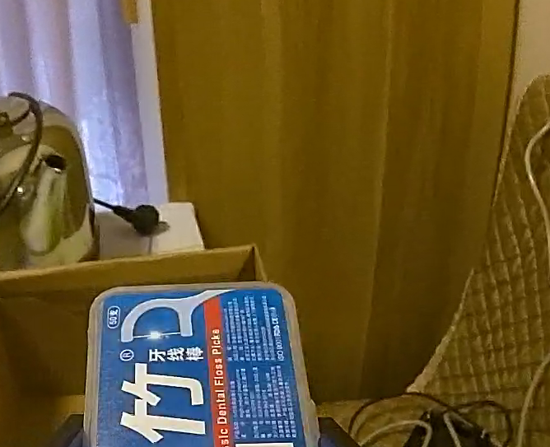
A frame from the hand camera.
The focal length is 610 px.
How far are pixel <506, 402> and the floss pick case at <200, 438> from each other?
~0.766 metres

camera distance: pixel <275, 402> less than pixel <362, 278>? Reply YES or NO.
YES

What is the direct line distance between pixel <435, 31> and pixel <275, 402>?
~0.765 metres

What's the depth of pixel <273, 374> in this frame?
~0.130 metres

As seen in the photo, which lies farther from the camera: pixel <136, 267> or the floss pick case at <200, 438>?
Pixel <136, 267>

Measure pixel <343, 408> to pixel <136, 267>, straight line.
~0.605 metres

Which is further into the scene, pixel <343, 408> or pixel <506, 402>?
Pixel <343, 408>

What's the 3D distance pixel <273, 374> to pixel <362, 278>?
~0.839 metres

